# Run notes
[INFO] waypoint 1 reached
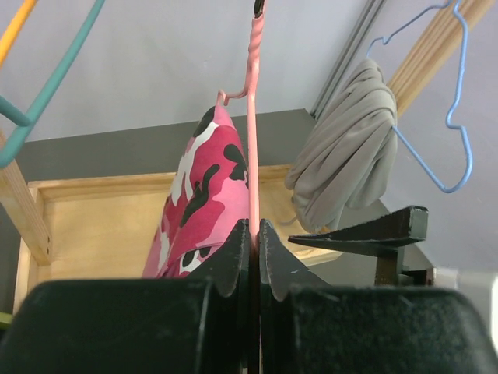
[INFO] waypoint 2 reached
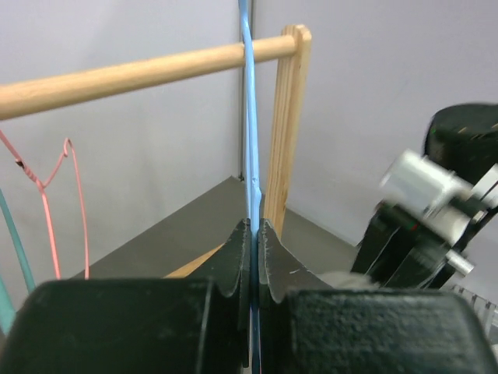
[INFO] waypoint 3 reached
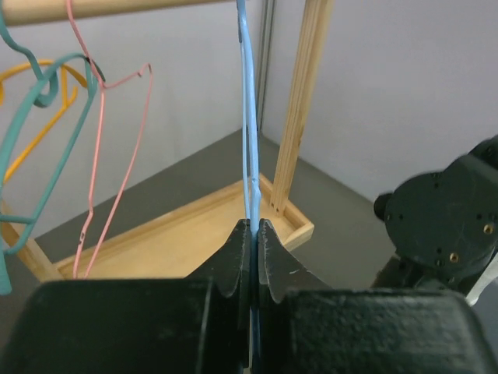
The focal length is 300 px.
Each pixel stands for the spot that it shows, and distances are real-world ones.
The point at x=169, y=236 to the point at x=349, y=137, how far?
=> roughly 59.8 cm
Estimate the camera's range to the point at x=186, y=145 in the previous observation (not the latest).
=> Somewhere near 87.2 cm.
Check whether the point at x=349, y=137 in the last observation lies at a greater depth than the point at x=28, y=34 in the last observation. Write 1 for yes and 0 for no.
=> 1
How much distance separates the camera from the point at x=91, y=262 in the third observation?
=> About 65.4 cm.
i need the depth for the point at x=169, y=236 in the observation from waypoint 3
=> Roughly 77.7 cm from the viewpoint.
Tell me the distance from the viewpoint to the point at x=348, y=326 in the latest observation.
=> Looks like 3.1 cm.
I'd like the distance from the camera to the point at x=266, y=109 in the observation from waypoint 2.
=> Roughly 93.4 cm.
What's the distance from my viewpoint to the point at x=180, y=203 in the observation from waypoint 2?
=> 96.2 cm, roughly.
